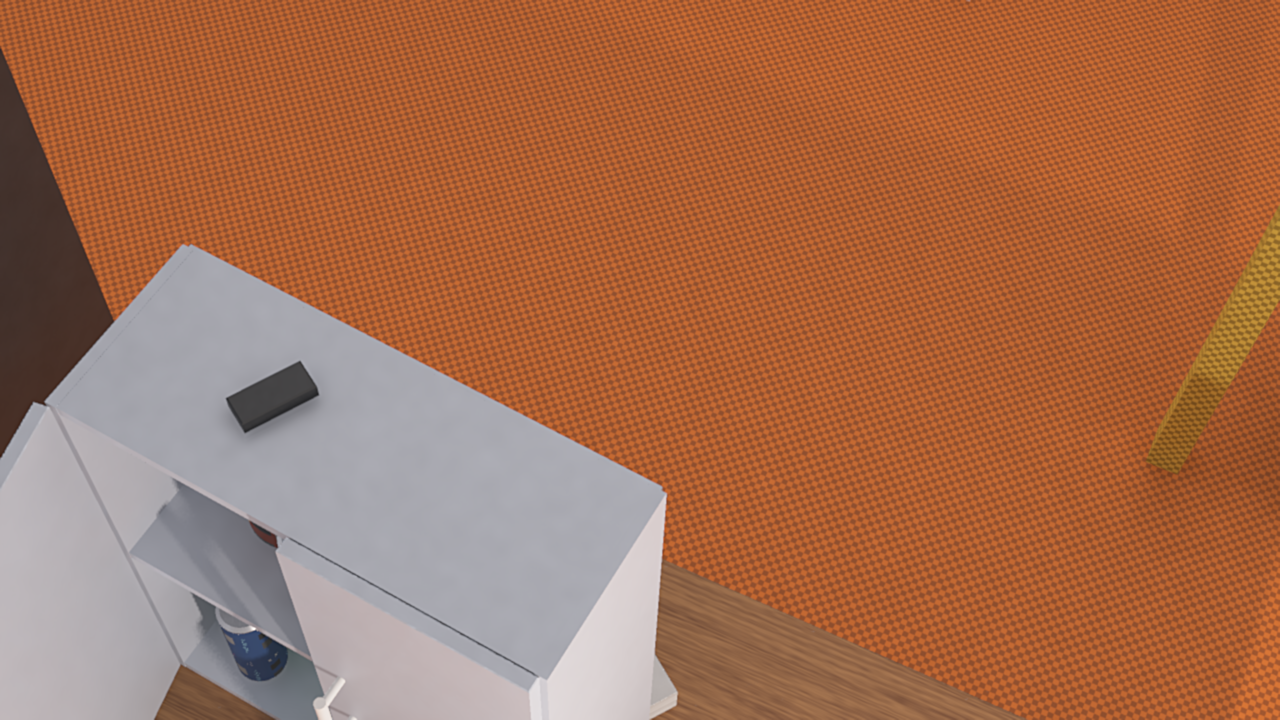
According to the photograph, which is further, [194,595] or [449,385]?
[194,595]

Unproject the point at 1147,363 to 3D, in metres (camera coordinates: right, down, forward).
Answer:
(0.880, 0.006, 3.096)

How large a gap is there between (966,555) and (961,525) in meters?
0.054

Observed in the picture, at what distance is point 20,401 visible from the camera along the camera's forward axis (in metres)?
2.017

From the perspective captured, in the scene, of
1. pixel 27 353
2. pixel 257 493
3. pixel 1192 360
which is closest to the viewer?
pixel 257 493

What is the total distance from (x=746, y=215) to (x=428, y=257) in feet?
1.901

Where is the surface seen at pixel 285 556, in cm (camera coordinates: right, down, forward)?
(-27.0, 15.0, 135.9)

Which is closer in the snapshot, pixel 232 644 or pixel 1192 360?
pixel 232 644

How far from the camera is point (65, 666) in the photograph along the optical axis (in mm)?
1592

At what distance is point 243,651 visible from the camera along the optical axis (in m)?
1.789

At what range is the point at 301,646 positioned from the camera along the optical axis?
1601 mm

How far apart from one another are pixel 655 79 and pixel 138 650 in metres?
1.923

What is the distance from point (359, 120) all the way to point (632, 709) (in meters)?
1.893

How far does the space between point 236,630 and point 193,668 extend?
151 millimetres

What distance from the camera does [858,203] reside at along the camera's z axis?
326.5 cm

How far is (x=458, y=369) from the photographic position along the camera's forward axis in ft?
10.030

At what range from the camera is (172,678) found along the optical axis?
1866mm

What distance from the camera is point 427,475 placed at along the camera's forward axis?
4.587ft

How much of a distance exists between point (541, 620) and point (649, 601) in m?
0.212

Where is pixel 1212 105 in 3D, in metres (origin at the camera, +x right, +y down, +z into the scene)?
(1.093, -0.486, 3.408)

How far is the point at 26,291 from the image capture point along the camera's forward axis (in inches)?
76.43

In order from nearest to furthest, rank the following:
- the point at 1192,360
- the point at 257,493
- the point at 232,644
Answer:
the point at 257,493, the point at 232,644, the point at 1192,360
